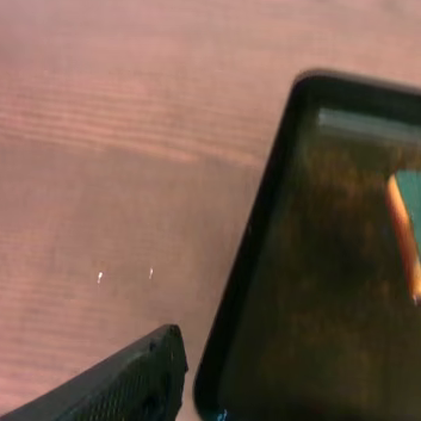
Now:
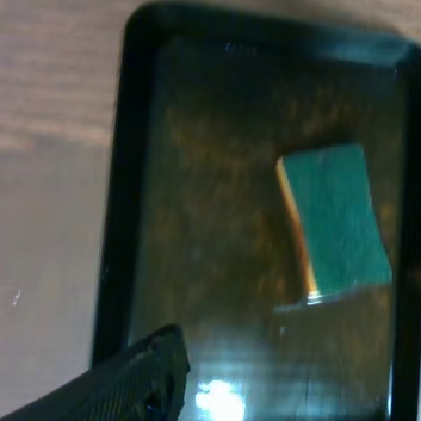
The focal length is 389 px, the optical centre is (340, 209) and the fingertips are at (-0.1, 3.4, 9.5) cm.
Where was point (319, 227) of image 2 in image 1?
out of view
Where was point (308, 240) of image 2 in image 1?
[416, 236]
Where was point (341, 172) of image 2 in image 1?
out of view
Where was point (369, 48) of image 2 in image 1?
out of view
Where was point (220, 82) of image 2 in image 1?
[345, 133]
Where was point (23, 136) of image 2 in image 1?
[197, 154]
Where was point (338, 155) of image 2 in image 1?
out of view
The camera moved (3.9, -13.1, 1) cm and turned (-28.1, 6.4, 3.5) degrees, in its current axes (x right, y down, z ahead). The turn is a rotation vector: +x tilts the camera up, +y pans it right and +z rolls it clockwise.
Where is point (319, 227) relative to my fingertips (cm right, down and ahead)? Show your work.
In image 1: out of view, so can't triangulate
Depth by eye ≈ 23.7 cm
Right of the camera = (x - centre x) × depth / focal length = (319 - 340) × 23.7 / 389 = -1.3 cm
Down from the camera = (y - centre y) × depth / focal length = (227 - 209) × 23.7 / 389 = 1.1 cm
From the fingertips = (right, down, depth) - fingertips = (-1.3, 1.1, 23.7) - (-0.1, 3.4, 9.5) = (-1.2, -2.3, 14.2) cm
Is that point where the fingertips would close? no
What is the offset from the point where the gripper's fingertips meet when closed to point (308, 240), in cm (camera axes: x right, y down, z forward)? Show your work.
In image 1: (416, 236)
Lens distortion: small
Corrected for the turn = (416, 236) rotated by (28.1, -6.4, -3.5) degrees = (371, 32)
Parallax in y = 32 - 240 = -208 px
Pixels from centre = 32 - 209 = -177 px
Depth = (focal length × move down - pixels from centre × move ahead) / parallax = (389 × (-13.1) - (-177) × 1) / (-208) = (-5095.9 - (-177)) / (-208) = -4918.9 / (-208) = 23.6 cm
Right of the camera = (x - centre x) × depth / focal length = (308 - 340) × 23.6 / 389 = -1.9 cm
Down from the camera = (y - centre y) × depth / focal length = (240 - 209) × 23.6 / 389 = 1.9 cm
From the fingertips = (right, down, depth) - fingertips = (-1.9, 1.9, 23.6) - (-0.1, 3.4, 9.5) = (-1.8, -1.5, 14.1) cm
Is that point where the fingertips would close? no
